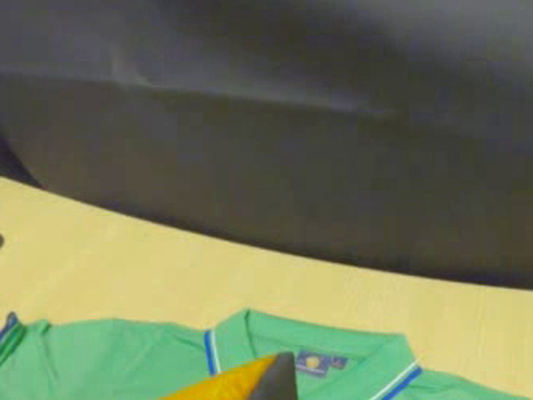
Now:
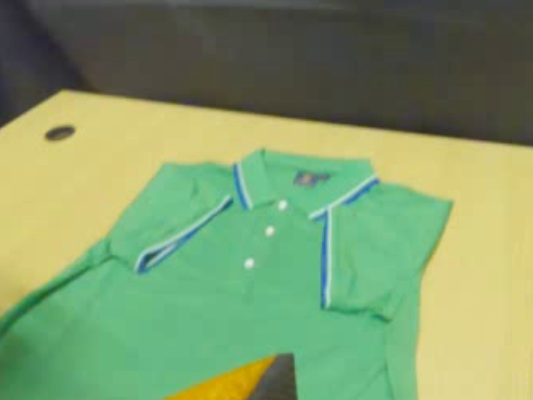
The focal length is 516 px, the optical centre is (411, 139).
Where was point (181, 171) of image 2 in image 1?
[133, 332]
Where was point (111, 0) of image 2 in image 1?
[50, 70]
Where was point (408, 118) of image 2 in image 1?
[454, 262]
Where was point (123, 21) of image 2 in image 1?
[64, 100]
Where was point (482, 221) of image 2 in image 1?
out of view
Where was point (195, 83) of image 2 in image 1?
[158, 191]
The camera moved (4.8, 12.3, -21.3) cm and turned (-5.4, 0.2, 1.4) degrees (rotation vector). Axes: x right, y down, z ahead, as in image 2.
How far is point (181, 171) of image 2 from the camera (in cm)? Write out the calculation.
In image 1: (133, 332)
Lens distortion: too large to triangulate
Depth ≈ 59.6 cm
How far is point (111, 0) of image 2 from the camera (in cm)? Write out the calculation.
In image 1: (50, 70)
Lens distortion: too large to triangulate
Depth ≈ 69.5 cm
